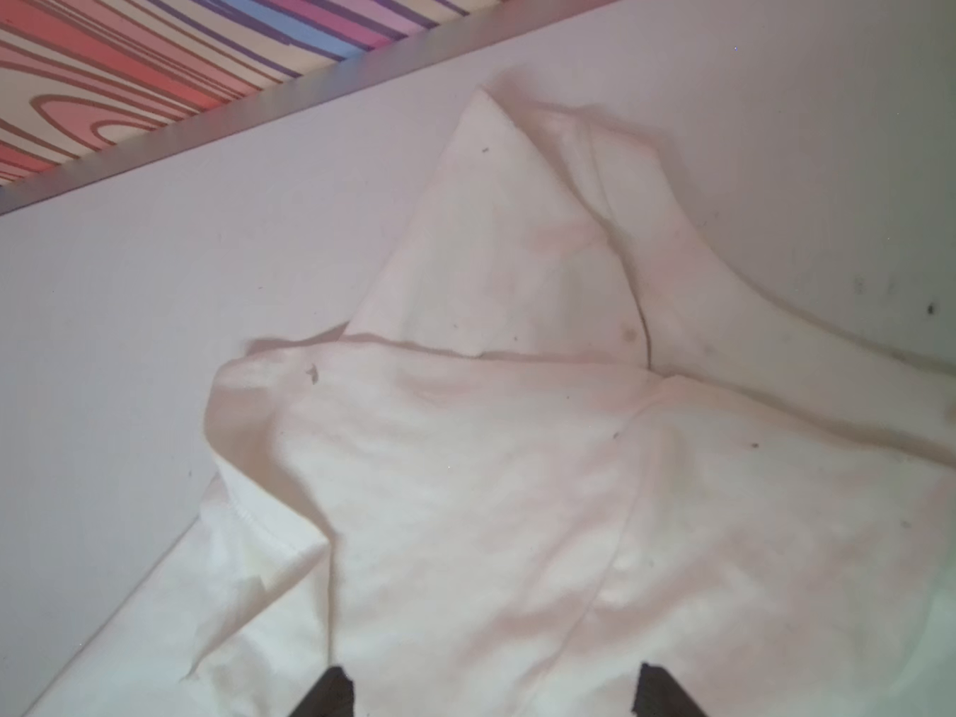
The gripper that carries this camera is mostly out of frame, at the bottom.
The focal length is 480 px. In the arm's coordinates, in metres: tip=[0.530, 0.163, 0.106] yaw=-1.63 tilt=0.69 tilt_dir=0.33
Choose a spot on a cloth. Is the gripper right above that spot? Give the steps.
Cloth: at (583, 470)
Where the gripper would land: (555, 604)
Offset right in the image ≈ 0.012 m
Offset up in the image ≈ 0.047 m
Image right, in the arm's axes = (cos(yaw), sin(yaw)) = (cos(-1.63), sin(-1.63)) = (-0.059, -0.998)
Image up, in the arm's axes = (-sin(yaw), cos(yaw)) = (0.998, -0.059)
Move = offset right × image right + offset up × image up = 0.012 × (-0.059, -0.998) + 0.047 × (0.998, -0.059) = (0.046, -0.015) m
New position = tip + move = (0.530, 0.163) + (0.046, -0.015) = (0.576, 0.148) m
Distance to move = √(0.046² + (-0.015)²) = 0.048 m
Lined up (within 0.02 m)? 0.048 ≥ 0.02, so no
